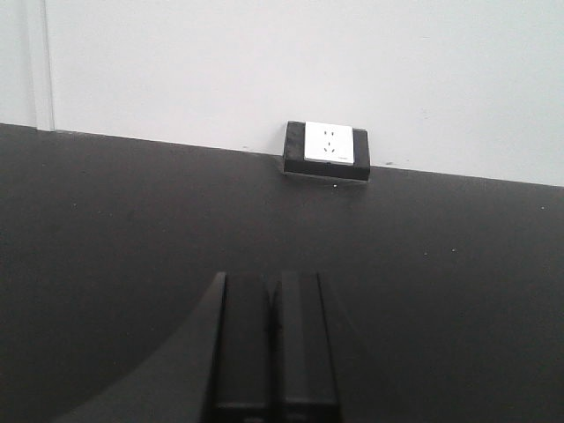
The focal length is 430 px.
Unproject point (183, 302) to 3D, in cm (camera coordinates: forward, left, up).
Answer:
(38.6, 7.8, -9.9)

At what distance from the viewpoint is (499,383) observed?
343 millimetres

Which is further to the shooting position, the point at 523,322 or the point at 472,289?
the point at 472,289

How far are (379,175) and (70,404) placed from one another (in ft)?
2.001

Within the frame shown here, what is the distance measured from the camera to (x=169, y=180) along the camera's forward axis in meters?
0.640

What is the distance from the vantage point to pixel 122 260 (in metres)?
0.435

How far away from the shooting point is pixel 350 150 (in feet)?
2.474

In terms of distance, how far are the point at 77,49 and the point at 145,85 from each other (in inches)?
4.85

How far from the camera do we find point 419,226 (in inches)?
23.57

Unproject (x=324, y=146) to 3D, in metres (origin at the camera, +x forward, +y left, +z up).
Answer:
(0.749, -0.090, 0.076)

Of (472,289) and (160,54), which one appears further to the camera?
(160,54)

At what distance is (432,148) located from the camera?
816mm

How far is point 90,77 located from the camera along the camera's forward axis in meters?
0.764

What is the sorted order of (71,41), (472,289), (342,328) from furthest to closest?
(71,41), (472,289), (342,328)

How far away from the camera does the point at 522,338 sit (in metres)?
0.399

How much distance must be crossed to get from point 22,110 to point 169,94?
0.868 feet

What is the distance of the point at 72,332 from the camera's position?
0.337 m

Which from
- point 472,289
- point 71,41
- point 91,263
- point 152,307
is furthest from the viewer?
point 71,41

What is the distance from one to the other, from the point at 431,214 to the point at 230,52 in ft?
1.379

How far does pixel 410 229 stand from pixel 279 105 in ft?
1.088

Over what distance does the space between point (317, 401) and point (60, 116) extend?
0.831m

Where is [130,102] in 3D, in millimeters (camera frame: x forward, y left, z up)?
(780, 251, 157)

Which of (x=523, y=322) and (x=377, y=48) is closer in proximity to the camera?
(x=523, y=322)
